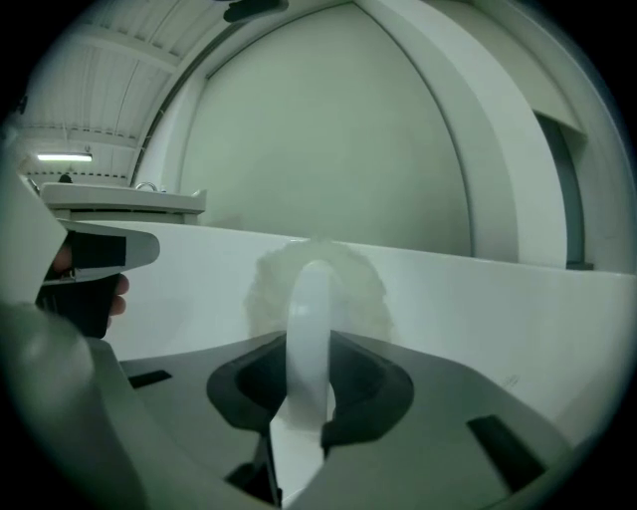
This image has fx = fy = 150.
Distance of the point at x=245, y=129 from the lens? The distance between the lens and the point at x=245, y=129 is 0.344 metres.
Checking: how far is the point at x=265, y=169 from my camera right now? The point at x=265, y=169 appears at a camera distance of 0.372 metres.
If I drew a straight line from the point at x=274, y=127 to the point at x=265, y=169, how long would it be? The actual distance between the point at x=274, y=127 and the point at x=265, y=169 is close to 0.127 metres.
